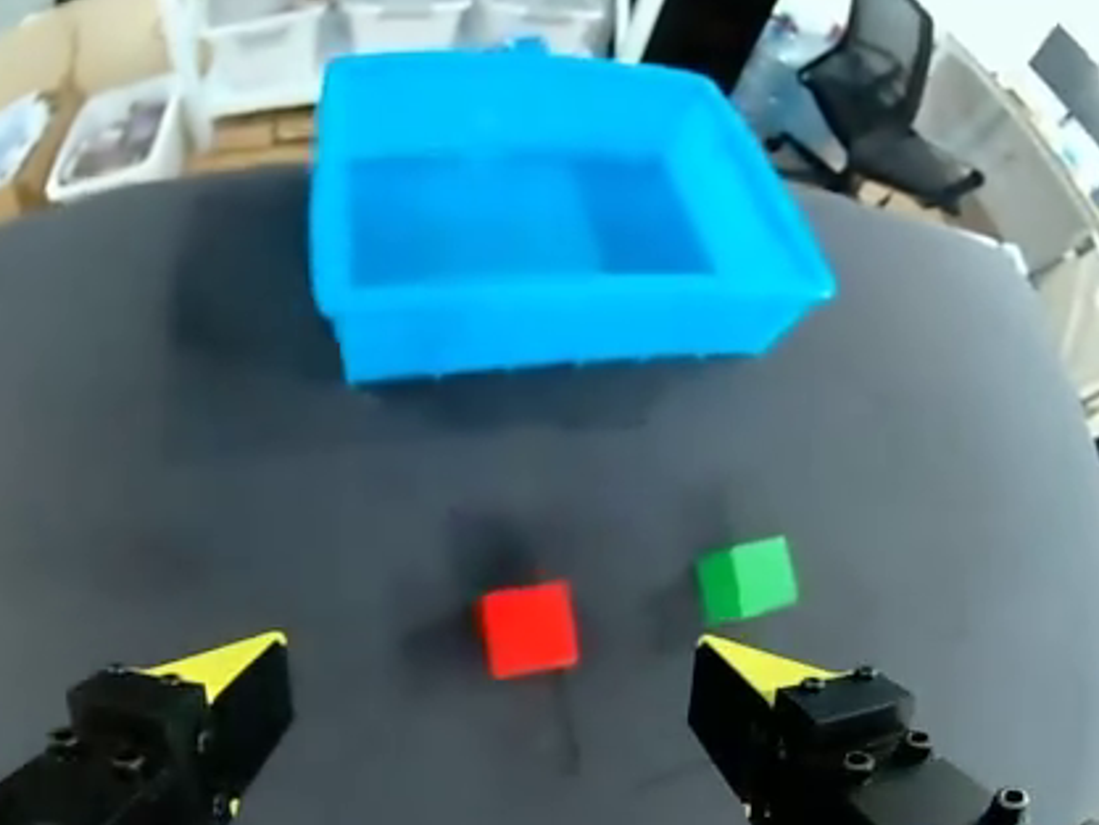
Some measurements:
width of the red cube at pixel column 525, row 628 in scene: 3 cm
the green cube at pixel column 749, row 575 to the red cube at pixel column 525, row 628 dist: 10 cm
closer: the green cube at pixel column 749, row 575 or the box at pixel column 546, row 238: the green cube
